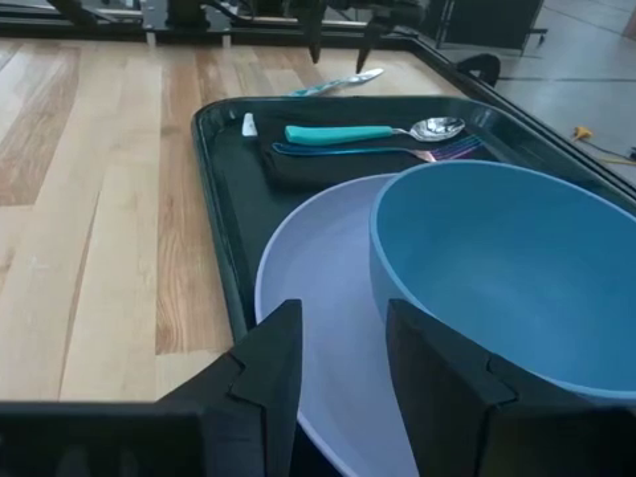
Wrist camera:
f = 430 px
> How far off is the spot at (77, 188) from whoever took this picture?
[1] 13 inches
[2] 20 inches
[1]
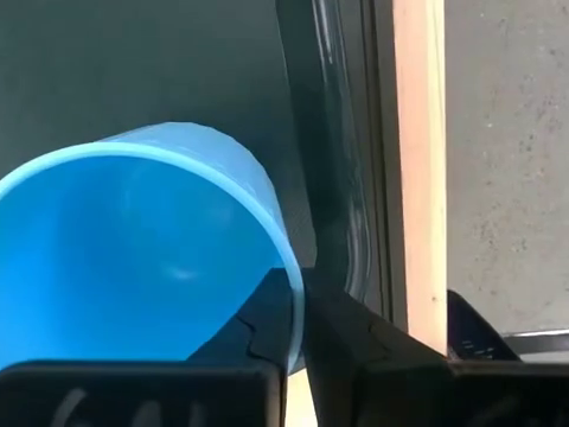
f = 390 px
> How far off is the spot at (72, 206) from whoever took this picture?
[1] 14 inches
[2] 5 inches
[3] 25 inches
[4] 8 inches
[2]
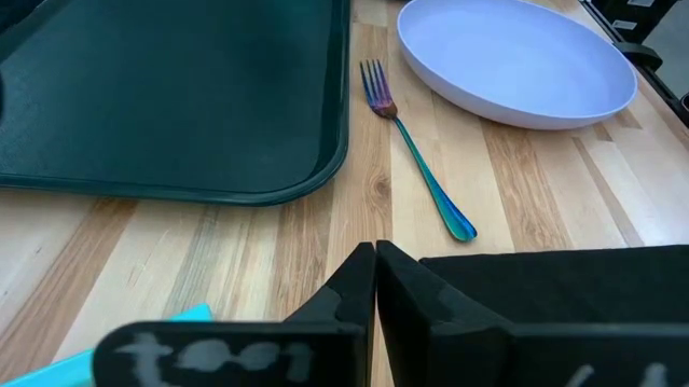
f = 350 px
> How far off is the spot at (249, 123) from whoever took this picture?
[1] 11 inches
[2] 21 inches
[3] 38 inches
[4] 6 inches
[1]
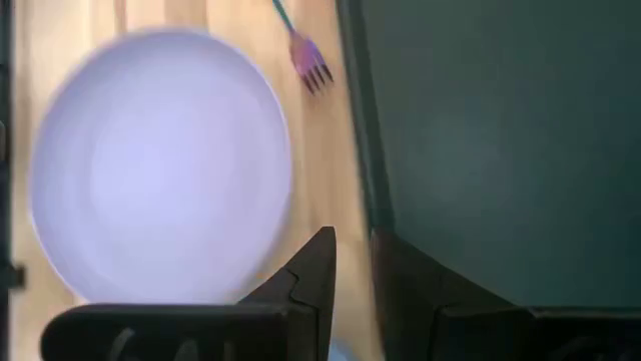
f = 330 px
> How far off is the spot at (165, 275) from whoever took this picture?
[1] 25 inches
[2] 119 inches
[3] 55 inches
[4] 11 inches
[4]
